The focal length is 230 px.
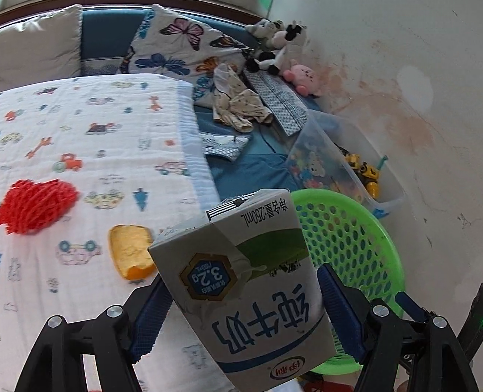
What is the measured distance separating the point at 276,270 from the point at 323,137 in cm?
69.7

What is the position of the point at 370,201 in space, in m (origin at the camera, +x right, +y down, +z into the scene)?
(0.372, 0.013, 0.579)

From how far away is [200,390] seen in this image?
0.505 ft

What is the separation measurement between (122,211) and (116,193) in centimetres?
2.7

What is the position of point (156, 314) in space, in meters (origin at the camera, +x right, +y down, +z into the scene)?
(-0.037, 0.051, 0.084)

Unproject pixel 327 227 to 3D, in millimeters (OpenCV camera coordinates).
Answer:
(156, 56, 390)

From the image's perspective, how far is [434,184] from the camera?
0.615 m

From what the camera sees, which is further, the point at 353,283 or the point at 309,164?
the point at 309,164

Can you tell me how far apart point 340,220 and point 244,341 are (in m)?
0.328

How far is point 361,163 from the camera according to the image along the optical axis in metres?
0.865

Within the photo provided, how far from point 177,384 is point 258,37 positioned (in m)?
1.435

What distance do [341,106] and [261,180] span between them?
1.880ft

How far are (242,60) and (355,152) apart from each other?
743 millimetres

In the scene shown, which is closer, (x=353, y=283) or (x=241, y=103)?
(x=353, y=283)

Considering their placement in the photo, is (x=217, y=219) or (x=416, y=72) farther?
(x=416, y=72)

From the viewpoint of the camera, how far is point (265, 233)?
0.303 ft

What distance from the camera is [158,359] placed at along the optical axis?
16.0cm

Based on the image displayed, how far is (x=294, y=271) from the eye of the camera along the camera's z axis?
0.095 m

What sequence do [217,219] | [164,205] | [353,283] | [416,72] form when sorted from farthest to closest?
[416,72] → [353,283] → [164,205] → [217,219]

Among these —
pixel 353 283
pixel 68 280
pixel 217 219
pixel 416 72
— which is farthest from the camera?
pixel 416 72

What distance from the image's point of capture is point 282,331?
0.095 m

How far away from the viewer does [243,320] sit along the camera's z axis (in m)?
0.092

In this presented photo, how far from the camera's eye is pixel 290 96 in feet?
3.197
